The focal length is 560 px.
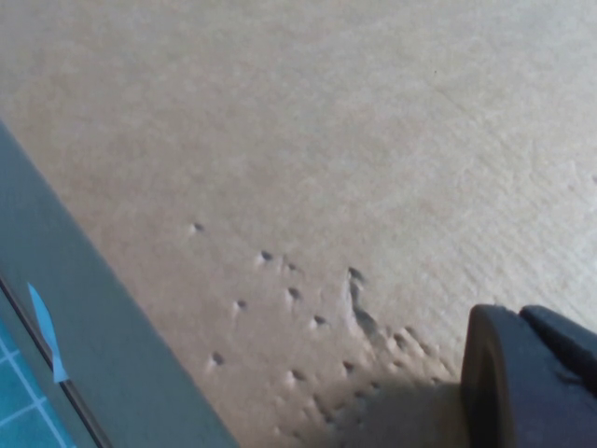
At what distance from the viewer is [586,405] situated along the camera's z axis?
8.0 centimetres

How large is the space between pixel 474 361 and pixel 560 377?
0.024 m

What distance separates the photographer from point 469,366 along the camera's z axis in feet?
0.376

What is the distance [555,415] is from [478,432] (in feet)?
0.104

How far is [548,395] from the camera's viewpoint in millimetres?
82

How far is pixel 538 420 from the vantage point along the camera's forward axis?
76 mm

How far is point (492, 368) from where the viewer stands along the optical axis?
0.096 m

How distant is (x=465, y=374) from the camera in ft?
0.382

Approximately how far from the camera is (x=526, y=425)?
0.075 meters

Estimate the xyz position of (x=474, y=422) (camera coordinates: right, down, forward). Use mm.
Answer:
(35, 36, 109)

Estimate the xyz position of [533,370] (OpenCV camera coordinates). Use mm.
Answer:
(38, 22, 89)

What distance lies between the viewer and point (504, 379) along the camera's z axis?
8.6 centimetres

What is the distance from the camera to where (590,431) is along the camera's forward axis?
0.239 ft

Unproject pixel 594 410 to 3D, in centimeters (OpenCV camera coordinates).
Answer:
(4.2, 2.5, 7.9)
